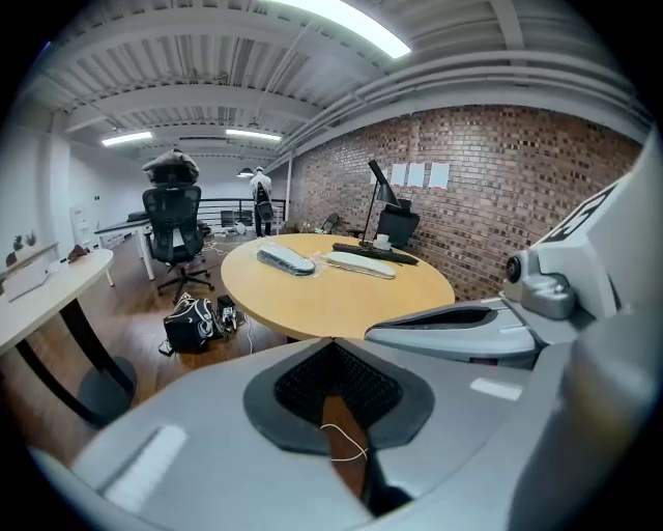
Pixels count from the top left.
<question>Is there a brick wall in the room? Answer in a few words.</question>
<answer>Yes, there is.</answer>
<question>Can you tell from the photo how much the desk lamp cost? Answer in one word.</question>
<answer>No</answer>
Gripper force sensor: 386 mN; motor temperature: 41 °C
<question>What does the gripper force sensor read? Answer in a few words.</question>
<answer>386 mN</answer>
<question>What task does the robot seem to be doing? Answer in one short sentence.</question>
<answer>It seems to be handling the items laid out on the round table.</answer>
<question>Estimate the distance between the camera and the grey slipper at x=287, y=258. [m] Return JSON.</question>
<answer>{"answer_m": 0.54}</answer>
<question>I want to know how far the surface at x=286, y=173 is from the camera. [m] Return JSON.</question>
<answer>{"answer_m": 4.72}</answer>
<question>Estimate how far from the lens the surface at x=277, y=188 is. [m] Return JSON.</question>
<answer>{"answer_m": 5.30}</answer>
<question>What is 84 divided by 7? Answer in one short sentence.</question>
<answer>84 divided by 7 is 12.</answer>
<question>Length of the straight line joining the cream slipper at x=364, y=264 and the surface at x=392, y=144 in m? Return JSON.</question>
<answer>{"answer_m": 2.22}</answer>
